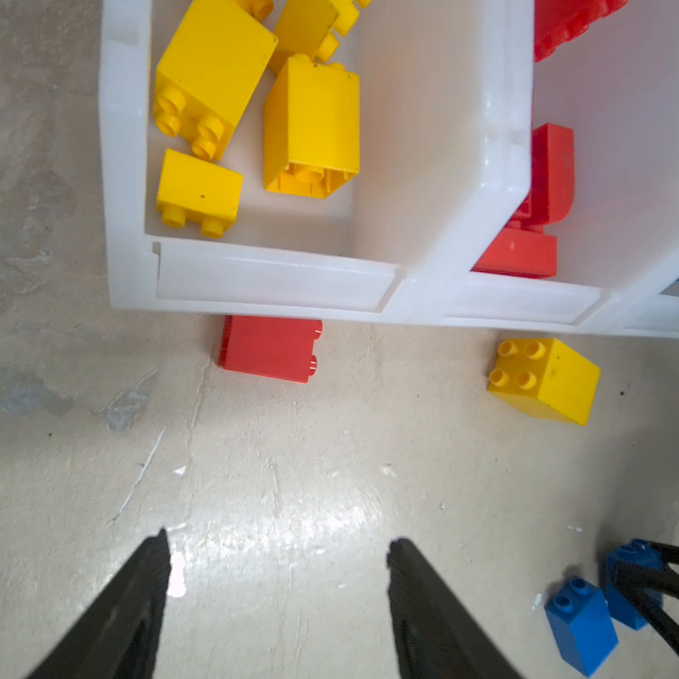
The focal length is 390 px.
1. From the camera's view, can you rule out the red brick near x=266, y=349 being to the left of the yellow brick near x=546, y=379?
no
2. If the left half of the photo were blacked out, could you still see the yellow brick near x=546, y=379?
yes
